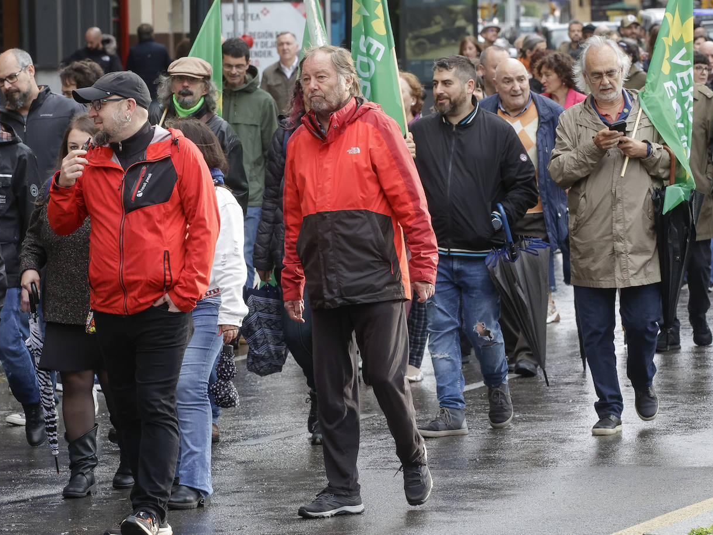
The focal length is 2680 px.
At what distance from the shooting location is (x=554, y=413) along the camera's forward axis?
16340 mm

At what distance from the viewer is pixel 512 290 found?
15.4 m

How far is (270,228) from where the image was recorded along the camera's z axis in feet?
49.2

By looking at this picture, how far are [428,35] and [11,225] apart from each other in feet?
66.6

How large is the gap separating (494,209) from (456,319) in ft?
2.22

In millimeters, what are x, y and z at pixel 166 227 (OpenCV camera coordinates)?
(-798, -168, 11252)

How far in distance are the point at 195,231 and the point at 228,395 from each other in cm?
333

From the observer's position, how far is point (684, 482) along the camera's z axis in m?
12.6

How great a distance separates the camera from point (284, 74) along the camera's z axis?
28.6 meters

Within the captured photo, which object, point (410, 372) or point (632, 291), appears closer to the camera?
point (632, 291)

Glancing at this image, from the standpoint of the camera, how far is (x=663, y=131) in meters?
15.1

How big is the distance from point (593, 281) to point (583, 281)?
163 millimetres

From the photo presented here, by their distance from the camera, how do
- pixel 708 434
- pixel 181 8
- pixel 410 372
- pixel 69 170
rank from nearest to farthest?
pixel 69 170 → pixel 708 434 → pixel 410 372 → pixel 181 8

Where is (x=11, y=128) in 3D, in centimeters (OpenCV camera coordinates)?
(-210, -84, 1635)

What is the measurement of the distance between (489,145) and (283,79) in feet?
43.8

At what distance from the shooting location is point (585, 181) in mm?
15106

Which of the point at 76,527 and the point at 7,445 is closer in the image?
the point at 76,527

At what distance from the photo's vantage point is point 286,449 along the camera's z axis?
1505cm

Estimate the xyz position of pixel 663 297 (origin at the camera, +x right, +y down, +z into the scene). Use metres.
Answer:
(1.74, 0.17, 15.23)

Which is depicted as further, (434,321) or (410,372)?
(410,372)

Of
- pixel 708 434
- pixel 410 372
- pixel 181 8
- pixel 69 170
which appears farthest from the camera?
pixel 181 8

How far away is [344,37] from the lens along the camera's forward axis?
34501mm

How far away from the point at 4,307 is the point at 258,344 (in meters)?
1.91
